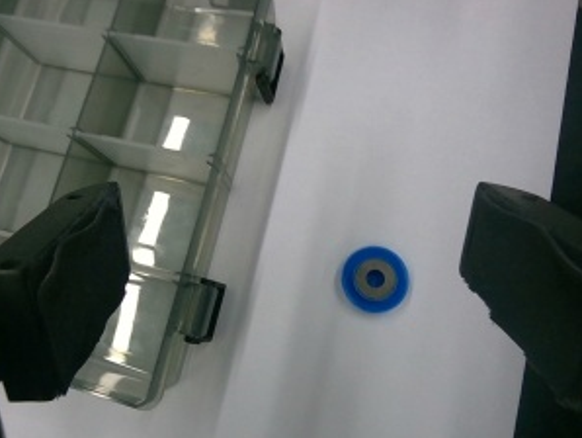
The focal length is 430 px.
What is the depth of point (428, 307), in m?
0.189
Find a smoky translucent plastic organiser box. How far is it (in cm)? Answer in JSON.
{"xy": [104, 90], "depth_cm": 19.8}
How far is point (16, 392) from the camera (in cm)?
7.1
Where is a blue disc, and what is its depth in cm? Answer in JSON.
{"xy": [375, 272], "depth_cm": 19.1}
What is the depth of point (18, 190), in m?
0.225
